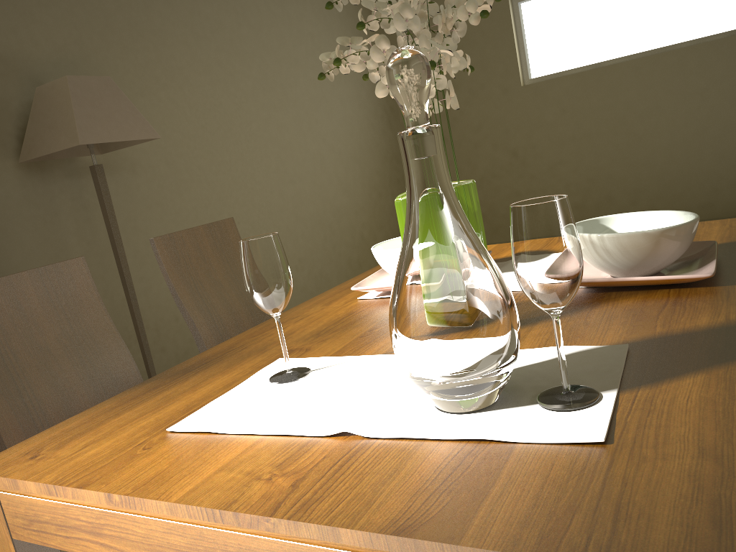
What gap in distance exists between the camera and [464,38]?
643cm

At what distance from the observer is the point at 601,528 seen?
50 centimetres

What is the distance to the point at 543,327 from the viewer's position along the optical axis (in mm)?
1034

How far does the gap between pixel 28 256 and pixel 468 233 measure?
315 cm

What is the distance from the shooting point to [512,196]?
260 inches

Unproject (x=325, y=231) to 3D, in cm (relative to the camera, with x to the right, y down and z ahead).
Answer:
(-37, -39, 558)

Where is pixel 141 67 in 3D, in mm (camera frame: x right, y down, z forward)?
(-1415, -1303, 3991)

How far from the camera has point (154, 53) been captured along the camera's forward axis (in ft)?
13.4

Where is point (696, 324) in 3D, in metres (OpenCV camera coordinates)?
(0.47, 0.07, 0.91)

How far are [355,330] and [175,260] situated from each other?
0.78 m

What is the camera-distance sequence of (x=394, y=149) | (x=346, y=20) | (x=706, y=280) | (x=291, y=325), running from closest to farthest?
(x=706, y=280)
(x=291, y=325)
(x=346, y=20)
(x=394, y=149)

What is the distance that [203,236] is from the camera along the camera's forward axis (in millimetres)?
1932

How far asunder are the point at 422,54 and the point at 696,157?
19.1 feet

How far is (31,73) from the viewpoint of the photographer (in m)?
3.36

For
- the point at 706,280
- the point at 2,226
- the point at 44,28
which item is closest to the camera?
the point at 706,280

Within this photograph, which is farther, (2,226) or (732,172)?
(732,172)

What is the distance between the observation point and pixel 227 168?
15.0ft

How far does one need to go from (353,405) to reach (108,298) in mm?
3167

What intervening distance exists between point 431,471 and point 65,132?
2.93 m

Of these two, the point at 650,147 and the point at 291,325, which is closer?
the point at 291,325

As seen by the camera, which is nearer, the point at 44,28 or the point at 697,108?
the point at 44,28

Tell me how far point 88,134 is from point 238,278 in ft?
4.97

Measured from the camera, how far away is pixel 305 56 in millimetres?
5535
